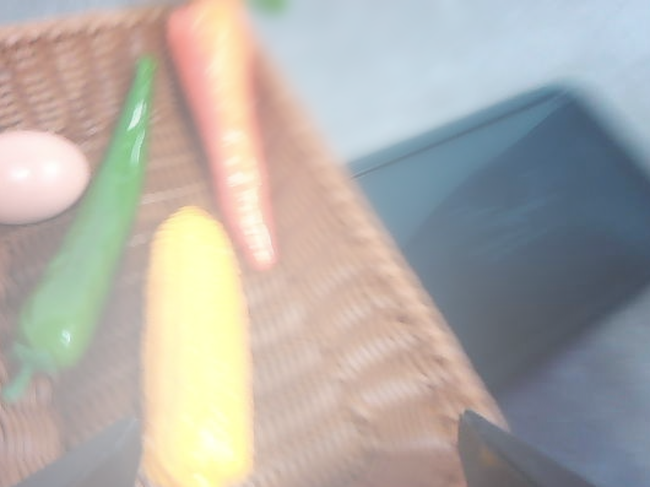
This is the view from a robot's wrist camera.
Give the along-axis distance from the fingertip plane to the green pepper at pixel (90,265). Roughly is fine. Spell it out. one hundred forty-one millimetres
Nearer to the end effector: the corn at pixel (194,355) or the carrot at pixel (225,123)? the corn
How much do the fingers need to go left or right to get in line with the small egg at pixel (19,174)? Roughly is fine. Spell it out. left: one hundred thirty-three millimetres
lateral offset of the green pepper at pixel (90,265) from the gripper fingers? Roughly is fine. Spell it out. left: ninety-eight millimetres
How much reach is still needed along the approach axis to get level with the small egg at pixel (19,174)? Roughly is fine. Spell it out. one hundred sixty-one millimetres
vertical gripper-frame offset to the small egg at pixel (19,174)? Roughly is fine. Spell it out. up: thirty-two millimetres
